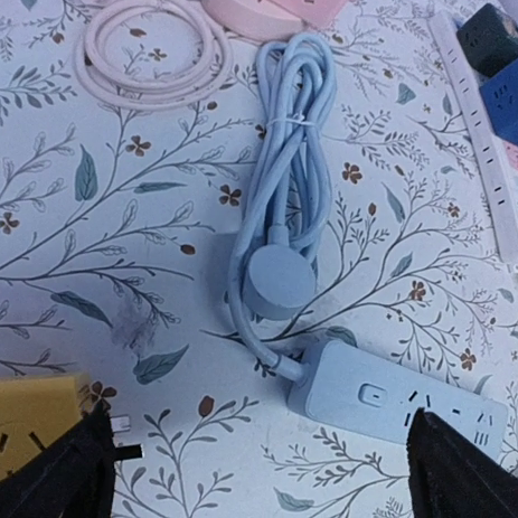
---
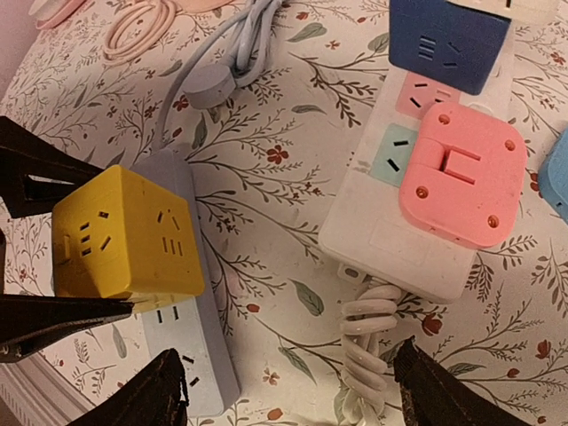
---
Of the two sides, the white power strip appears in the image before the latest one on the right.
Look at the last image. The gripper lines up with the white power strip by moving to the left.
